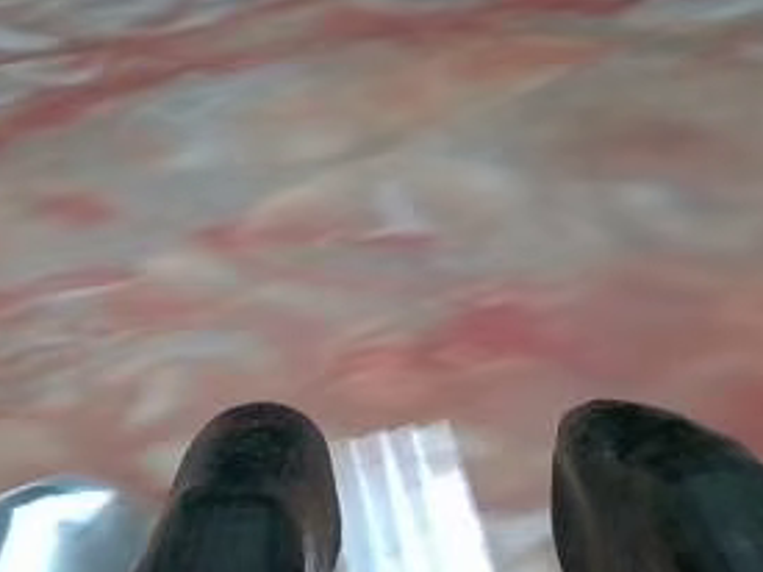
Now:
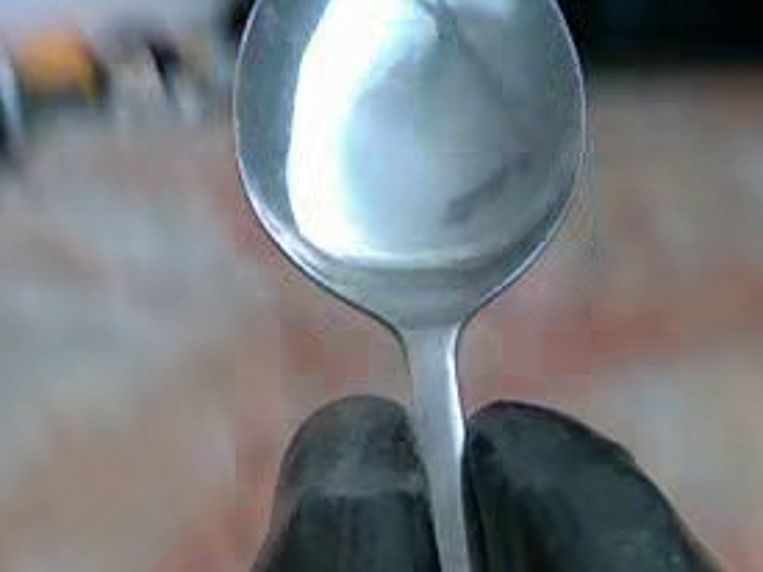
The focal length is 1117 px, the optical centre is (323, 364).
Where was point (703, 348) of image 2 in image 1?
[269, 63]
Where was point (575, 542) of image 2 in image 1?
on the gripper
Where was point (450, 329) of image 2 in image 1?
moved
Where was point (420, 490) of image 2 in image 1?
on the gripper
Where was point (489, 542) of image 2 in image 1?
on the gripper
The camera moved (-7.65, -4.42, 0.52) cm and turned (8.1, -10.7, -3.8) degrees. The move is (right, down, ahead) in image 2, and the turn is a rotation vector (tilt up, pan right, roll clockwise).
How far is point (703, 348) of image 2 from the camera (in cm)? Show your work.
Match in image 1: (269, 63)
Lens distortion: small
Corrected for the turn = (269, 63) rotated by (-8.1, 10.7, 3.8) degrees = (492, 229)
Parallax in x = 492 - 703 = -211 px
Pixels from centre = 492 - 323 = 169 px
Depth = (focal length * move right - pixels from centre * move ahead) / parallax = (1117 * (-7.65) - 169 * 0.52) / (-211) = (-8545.05 - 87.88) / (-211) = -8632.93 / (-211) = 40.9 cm
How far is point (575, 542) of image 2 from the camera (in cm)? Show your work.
Match in image 1: it moves with the camera, so can't triangulate
Depth by eye ~ 7.1 cm
